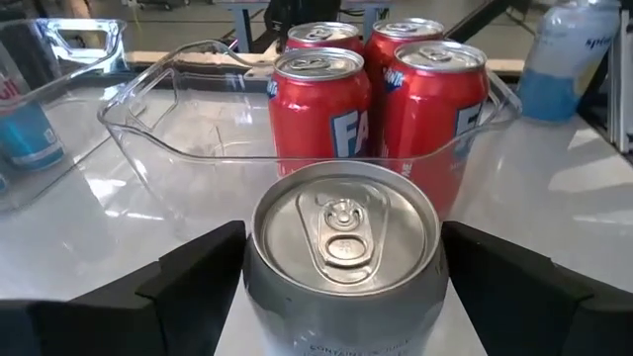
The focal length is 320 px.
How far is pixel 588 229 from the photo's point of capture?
0.816ft

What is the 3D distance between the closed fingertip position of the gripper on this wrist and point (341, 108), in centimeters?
9.4

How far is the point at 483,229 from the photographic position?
25.3cm

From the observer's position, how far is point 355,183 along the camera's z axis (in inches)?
4.20

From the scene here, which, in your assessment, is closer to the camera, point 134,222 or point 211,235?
point 211,235

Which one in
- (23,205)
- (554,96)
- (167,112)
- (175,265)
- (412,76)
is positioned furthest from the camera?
(167,112)

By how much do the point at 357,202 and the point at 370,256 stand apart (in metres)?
0.020

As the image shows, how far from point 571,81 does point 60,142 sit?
1.839ft

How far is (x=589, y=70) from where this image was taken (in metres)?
0.338

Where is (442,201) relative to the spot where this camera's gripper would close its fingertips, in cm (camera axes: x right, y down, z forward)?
(7.8, -0.5, 11.8)

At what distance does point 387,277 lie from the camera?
83mm

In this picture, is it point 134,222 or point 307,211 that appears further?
point 134,222

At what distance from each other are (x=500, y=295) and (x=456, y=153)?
134 mm

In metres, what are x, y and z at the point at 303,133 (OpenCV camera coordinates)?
(-0.009, -0.028, 0.187)

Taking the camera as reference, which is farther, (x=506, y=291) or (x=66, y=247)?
(x=66, y=247)

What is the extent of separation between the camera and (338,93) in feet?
0.589

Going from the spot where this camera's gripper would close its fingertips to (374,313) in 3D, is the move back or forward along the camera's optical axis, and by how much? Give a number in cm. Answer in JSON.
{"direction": "back", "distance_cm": 3.0}

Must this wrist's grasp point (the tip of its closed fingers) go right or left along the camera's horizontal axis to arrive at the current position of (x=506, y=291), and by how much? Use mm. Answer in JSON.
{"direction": "right", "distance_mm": 35}

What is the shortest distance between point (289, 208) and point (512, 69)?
0.521 m

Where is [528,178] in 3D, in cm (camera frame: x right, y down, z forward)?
(19.9, -0.2, 30.2)

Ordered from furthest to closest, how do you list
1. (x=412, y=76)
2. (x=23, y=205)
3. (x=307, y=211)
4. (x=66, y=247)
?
(x=23, y=205) → (x=66, y=247) → (x=412, y=76) → (x=307, y=211)

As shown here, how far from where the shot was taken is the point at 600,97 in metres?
0.359

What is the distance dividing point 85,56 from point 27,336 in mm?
519

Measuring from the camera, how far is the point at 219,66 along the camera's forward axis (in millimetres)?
526

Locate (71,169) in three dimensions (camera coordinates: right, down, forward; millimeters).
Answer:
(-260, -12, 334)

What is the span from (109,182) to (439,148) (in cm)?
30.6

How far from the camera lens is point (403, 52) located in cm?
20.5
